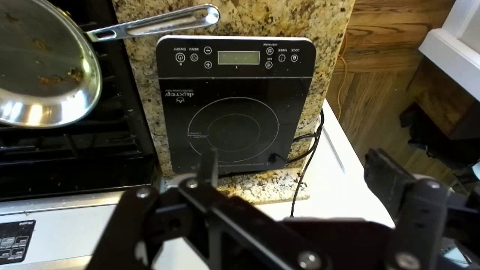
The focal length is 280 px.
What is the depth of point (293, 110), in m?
0.588
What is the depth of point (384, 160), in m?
0.141
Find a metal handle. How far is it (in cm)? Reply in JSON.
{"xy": [189, 18], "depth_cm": 36.6}
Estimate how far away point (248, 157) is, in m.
0.689
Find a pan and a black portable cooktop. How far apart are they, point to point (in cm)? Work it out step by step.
Pan: at (50, 72), depth ≈ 48.4 cm
Black portable cooktop: at (235, 79), depth ≈ 51.5 cm
Gap in the image plane ≈ 32.4 cm
Depth gap = 51.5 − 48.4 = 3.1 cm
Total distance = √(gap in the image plane² + depth gap²) = √(32.4² + 3.1²) = 32.5 cm
